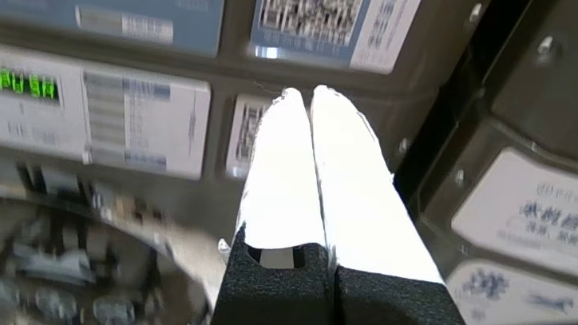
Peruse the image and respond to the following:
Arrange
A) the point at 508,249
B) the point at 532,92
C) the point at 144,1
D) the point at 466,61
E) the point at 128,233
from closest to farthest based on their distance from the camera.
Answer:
the point at 144,1 → the point at 532,92 → the point at 466,61 → the point at 508,249 → the point at 128,233

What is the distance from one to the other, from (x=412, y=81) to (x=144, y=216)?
30.3cm

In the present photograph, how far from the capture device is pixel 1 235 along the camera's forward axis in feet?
1.956

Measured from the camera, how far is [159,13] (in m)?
0.337

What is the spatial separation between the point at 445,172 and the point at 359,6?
195mm

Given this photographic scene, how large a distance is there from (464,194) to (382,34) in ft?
0.588

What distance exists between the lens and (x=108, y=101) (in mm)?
399

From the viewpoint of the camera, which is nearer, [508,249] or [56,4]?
[56,4]

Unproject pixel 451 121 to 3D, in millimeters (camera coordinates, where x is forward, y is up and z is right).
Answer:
(449, 36, 138)

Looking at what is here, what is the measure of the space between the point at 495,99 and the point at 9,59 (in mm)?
365

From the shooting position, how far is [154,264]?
0.610 m

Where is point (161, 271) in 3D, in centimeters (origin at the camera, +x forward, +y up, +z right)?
(62.1, -12.8, -15.1)

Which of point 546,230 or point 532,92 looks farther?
point 546,230

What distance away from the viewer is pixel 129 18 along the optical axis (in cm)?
34.0

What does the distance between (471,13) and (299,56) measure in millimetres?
120

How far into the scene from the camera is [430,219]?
1.643 feet

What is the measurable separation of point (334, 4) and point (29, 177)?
34.8 centimetres

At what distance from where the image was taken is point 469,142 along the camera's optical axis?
43.2 cm

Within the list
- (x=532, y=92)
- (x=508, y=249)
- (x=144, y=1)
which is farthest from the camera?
(x=508, y=249)

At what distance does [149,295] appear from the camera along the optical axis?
2.203 ft

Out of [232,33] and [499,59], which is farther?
[499,59]

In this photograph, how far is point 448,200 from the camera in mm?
473

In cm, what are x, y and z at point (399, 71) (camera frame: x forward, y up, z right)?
(37.3, 6.6, 7.9)
